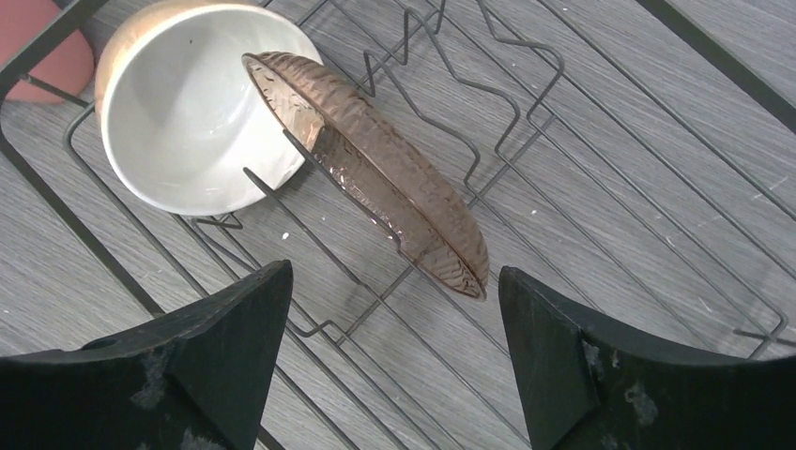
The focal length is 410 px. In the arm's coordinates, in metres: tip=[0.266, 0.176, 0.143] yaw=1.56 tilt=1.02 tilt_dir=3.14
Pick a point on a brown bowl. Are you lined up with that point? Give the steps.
Brown bowl: pixel (374, 154)
Going straight down, the gripper lands at: (398, 276)
Offset right in the image ≈ -0.006 m
Offset up in the image ≈ 0.038 m
Image right, in the arm's axes = (cos(yaw), sin(yaw)) = (cos(1.56), sin(1.56)) = (0.011, 1.000)
Image up, in the arm's axes = (-sin(yaw), cos(yaw)) = (-1.000, 0.011)
Move = offset right × image right + offset up × image up = -0.006 × (0.011, 1.000) + 0.038 × (-1.000, 0.011) = (-0.038, -0.006) m
Target = tip + move = (0.266, 0.176) + (-0.038, -0.006) = (0.228, 0.170) m
Length of the move = √((-0.038)² + (-0.006)²) = 0.038 m
Lined up (within 0.02 m)? 0.038 ≥ 0.02, so no
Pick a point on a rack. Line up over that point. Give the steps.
Rack: pixel (543, 130)
Going straight down, the gripper lands at: (398, 276)
Offset right in the image ≈ 0.093 m
Offset up in the image ≈ 0.093 m
Image right, in the arm's axes = (cos(yaw), sin(yaw)) = (cos(1.56), sin(1.56)) = (0.011, 1.000)
Image up, in the arm's axes = (-sin(yaw), cos(yaw)) = (-1.000, 0.011)
Move = offset right × image right + offset up × image up = 0.093 × (0.011, 1.000) + 0.093 × (-1.000, 0.011) = (-0.092, 0.094) m
Target = tip + move = (0.266, 0.176) + (-0.092, 0.094) = (0.174, 0.270) m
Length of the move = √((-0.092)² + 0.094²) = 0.132 m
Lined up before the move (within 0.02 m)? 0.132 ≥ 0.02, so no
